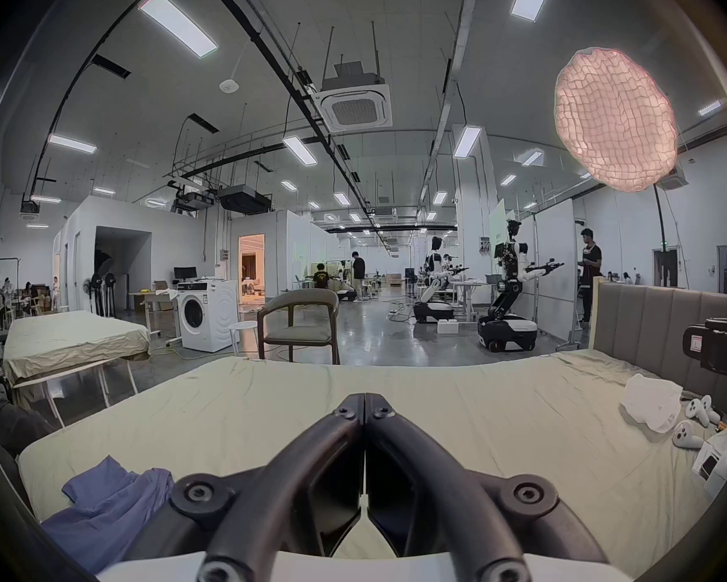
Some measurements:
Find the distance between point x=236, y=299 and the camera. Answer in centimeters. Point x=236, y=299 sits about 288.6cm away.
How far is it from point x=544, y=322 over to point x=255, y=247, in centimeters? Around 836.1cm.
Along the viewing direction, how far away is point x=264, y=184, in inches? Around 312.3in.
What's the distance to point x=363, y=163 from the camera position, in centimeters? 752.4cm from the camera.
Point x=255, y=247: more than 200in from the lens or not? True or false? True
